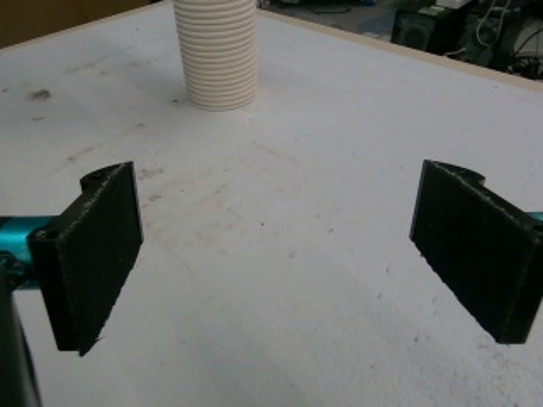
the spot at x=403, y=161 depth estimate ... 29.2 centimeters
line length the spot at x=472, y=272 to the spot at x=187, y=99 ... 33.8 centimeters
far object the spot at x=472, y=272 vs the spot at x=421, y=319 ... the spot at x=421, y=319
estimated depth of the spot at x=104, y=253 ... 8.4 centimeters
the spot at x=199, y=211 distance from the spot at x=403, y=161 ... 16.1 centimeters
